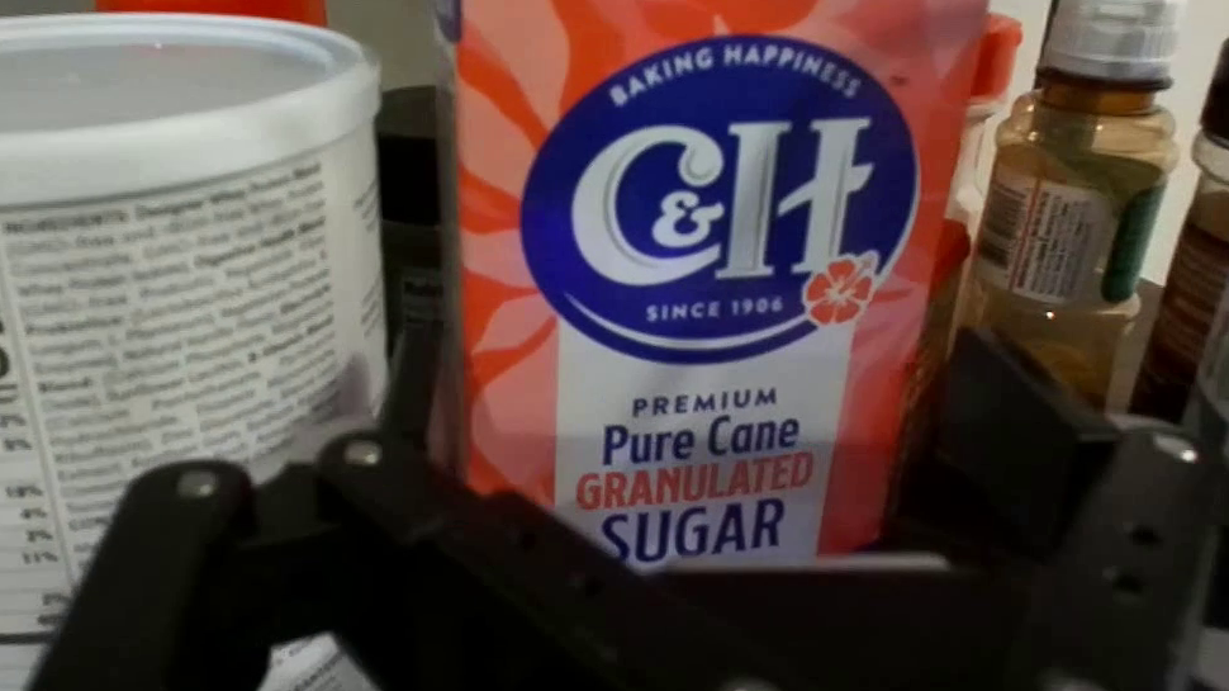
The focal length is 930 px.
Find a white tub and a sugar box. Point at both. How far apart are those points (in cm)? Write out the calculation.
White tub: at (55, 321), depth ~ 12.1 cm
Sugar box: at (715, 221), depth ~ 17.0 cm
Offset across the image ~ 9.7 cm
Depth offset = 17.0 - 12.1 = 4.9 cm
Distance = sqrt(offset across the image**2 + depth offset**2) = sqrt(9.7**2 + 4.9**2) = 10.9 cm
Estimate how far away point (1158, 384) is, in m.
0.235
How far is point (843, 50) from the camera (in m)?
0.162
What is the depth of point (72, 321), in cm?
12.2
